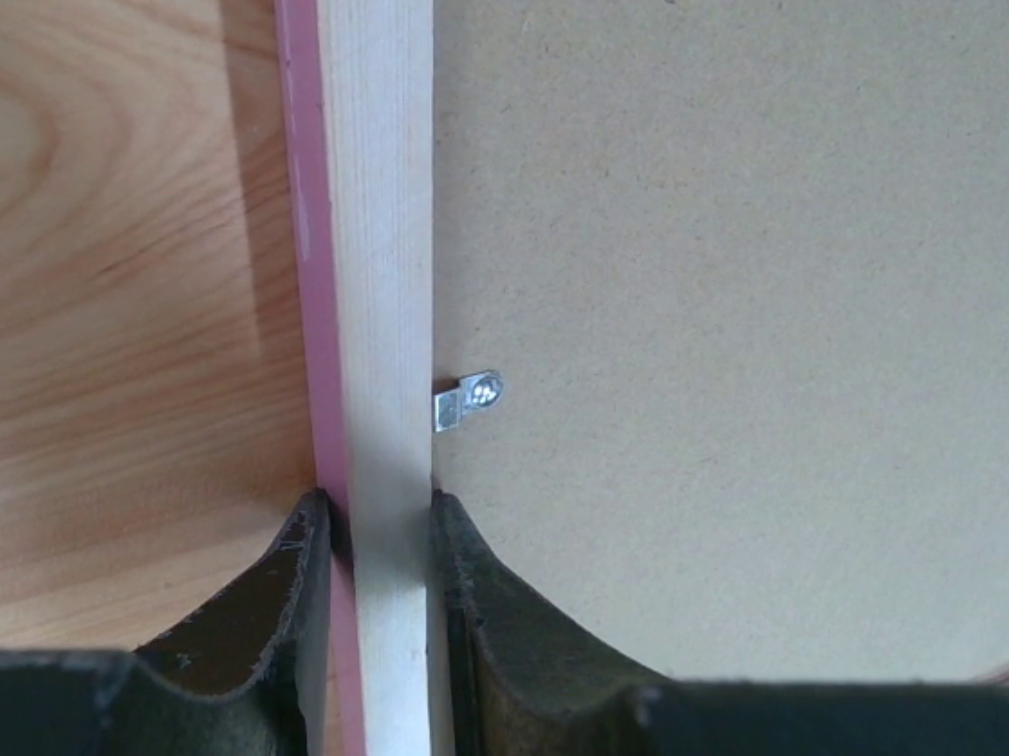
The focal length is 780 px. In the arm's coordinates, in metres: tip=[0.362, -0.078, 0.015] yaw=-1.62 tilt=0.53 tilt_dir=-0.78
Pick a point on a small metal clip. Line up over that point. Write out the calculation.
Small metal clip: pixel (479, 392)
Going straight down, the gripper lands at: (382, 510)
Offset right in the picture: about 0.021 m
Offset up in the picture: about 0.020 m
Picture right, in the arm's axes = (cos(yaw), sin(yaw)) = (cos(-1.62), sin(-1.62)) = (-0.049, -0.999)
Picture up, in the arm's axes = (-sin(yaw), cos(yaw)) = (0.999, -0.049)
Move = offset right * picture right + offset up * picture up = 0.021 * (-0.049, -0.999) + 0.020 * (0.999, -0.049) = (0.019, -0.022) m
Goal = tip + move = (0.362, -0.078) + (0.019, -0.022) = (0.381, -0.100) m
Distance to move = sqrt(0.019^2 + (-0.022)^2) = 0.029 m
Lined up already (within 0.02 m)? 0.029 >= 0.02, so no
